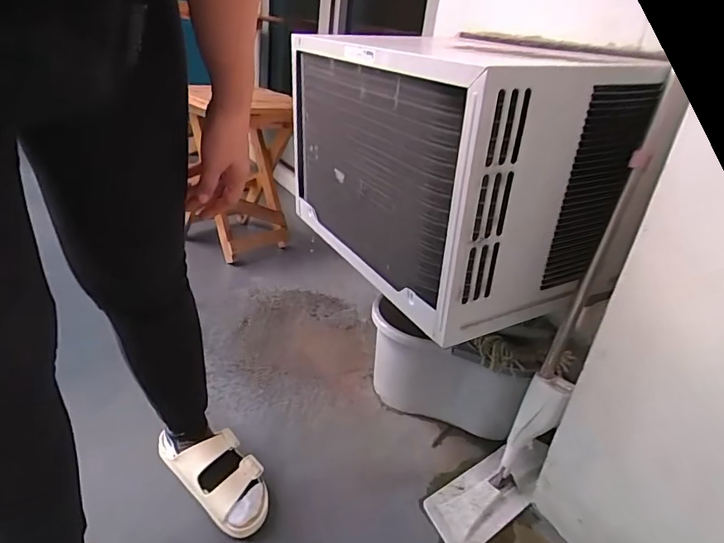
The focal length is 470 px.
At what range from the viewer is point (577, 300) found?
2.506 feet

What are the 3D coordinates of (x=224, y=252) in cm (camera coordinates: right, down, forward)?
(-44.3, -6.3, 153.1)

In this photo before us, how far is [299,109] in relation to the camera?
3.294 ft

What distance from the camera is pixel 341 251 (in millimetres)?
964

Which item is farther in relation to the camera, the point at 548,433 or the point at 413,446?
the point at 413,446

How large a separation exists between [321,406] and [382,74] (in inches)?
26.40

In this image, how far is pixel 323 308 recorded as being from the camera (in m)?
1.378

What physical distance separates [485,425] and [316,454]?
33.6 centimetres

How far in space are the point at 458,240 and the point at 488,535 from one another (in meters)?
0.512

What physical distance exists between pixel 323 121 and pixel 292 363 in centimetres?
56.9

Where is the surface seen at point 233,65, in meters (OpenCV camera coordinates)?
(-0.130, -0.208, 0.478)

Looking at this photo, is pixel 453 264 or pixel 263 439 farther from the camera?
pixel 263 439

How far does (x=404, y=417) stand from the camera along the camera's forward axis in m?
1.005

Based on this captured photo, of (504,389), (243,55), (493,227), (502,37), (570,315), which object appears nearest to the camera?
(243,55)

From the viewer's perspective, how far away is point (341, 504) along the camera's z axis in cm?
82.5

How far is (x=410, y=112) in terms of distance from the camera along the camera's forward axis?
65.7 centimetres

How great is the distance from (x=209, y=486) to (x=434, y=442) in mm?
448

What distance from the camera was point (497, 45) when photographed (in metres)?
1.034

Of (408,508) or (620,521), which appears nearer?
(620,521)

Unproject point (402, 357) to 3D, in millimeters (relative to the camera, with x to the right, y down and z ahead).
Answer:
(84, 182, 994)

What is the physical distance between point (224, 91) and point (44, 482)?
0.449m

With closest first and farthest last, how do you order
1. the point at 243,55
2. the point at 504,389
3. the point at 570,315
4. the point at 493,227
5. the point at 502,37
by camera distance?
the point at 243,55, the point at 493,227, the point at 570,315, the point at 504,389, the point at 502,37

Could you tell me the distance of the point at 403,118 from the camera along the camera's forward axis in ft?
2.215
